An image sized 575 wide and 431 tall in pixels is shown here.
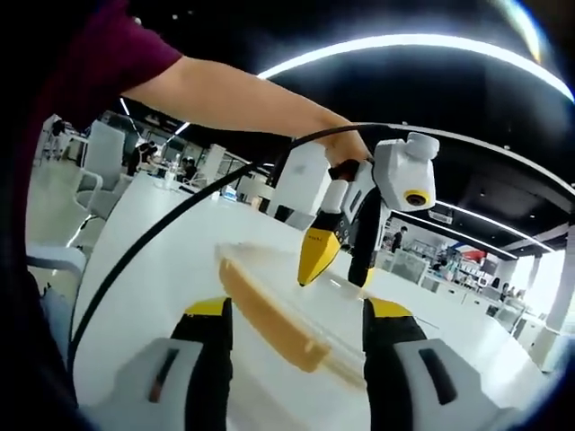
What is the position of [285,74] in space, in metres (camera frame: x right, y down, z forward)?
(-0.239, -2.462, 2.538)

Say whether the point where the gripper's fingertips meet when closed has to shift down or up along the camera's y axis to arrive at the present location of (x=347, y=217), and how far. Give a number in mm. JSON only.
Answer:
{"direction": "up", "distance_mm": 56}

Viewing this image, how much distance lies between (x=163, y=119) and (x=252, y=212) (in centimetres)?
655.5

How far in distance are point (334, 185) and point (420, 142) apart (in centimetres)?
10.0

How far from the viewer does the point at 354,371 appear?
0.068 m

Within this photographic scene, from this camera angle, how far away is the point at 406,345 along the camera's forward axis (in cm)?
5.3

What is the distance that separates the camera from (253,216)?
118.5cm

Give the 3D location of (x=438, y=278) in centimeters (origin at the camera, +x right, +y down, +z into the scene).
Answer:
(197.8, 85.5, 205.5)

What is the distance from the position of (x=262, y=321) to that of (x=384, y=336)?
73 mm

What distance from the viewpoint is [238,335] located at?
161 mm

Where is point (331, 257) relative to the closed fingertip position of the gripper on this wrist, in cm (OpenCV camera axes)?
(1.5, -2.4, 2.4)

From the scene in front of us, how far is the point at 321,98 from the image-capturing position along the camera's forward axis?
2.921 m

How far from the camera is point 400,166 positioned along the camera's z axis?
159mm

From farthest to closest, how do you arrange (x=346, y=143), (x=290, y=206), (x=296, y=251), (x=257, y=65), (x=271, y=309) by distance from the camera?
1. (x=290, y=206)
2. (x=257, y=65)
3. (x=296, y=251)
4. (x=346, y=143)
5. (x=271, y=309)

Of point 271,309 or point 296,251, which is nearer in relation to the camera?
point 271,309

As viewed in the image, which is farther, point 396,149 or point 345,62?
point 345,62

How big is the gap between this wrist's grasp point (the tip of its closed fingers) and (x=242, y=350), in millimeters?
96

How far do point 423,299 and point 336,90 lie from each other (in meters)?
3.125

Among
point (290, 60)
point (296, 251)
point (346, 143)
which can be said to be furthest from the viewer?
point (290, 60)

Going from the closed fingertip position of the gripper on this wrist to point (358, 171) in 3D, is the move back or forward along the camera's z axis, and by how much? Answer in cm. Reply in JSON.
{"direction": "forward", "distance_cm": 4.5}

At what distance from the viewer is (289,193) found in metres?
3.784

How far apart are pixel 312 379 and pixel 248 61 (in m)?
3.620

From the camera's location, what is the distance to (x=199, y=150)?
219.36 inches

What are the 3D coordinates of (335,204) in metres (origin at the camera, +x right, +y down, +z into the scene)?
(0.031, -0.012, 0.158)

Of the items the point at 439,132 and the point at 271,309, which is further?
the point at 439,132

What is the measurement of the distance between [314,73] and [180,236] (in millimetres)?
3089

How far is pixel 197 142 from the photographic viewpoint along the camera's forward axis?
18.255 feet
